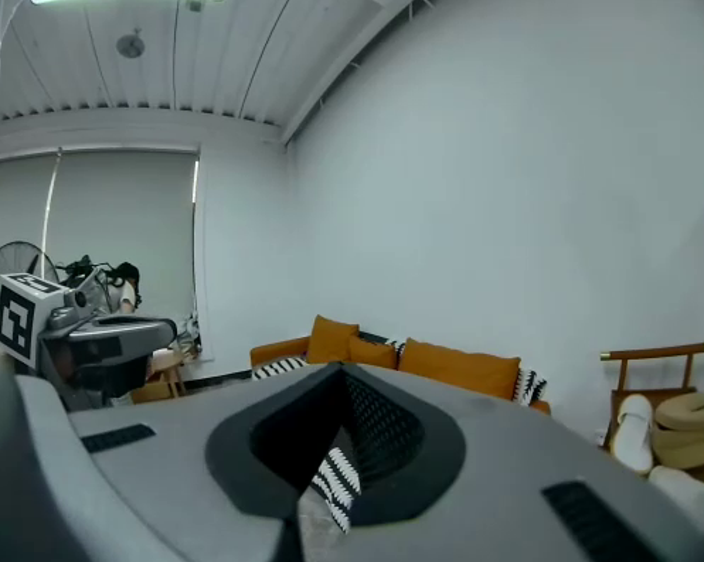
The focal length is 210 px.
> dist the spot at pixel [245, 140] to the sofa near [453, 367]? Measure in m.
2.90 metres
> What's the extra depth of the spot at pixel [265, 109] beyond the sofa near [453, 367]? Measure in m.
1.09 metres
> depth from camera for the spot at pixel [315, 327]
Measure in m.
1.75 metres
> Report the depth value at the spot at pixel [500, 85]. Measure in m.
0.60 metres
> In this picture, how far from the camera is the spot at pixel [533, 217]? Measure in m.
0.65 metres
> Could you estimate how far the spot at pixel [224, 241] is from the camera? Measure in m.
2.02 metres
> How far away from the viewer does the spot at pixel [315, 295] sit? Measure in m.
1.99 metres
